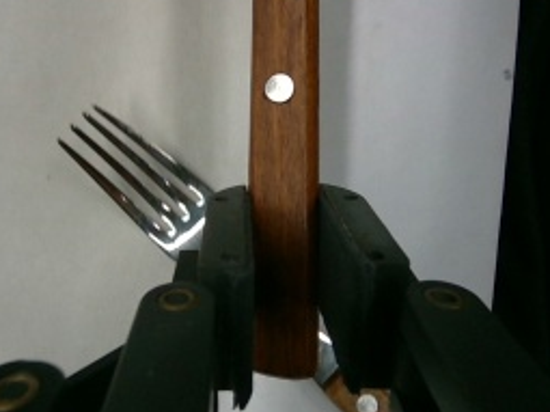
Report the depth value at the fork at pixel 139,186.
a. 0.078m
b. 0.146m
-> b
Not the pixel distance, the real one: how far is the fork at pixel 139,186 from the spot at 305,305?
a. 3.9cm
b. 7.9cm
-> b
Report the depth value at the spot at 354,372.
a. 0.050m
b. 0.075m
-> b
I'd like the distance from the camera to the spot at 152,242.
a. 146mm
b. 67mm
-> a
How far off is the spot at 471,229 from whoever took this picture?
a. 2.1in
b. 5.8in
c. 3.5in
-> b
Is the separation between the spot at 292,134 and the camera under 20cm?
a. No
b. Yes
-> b
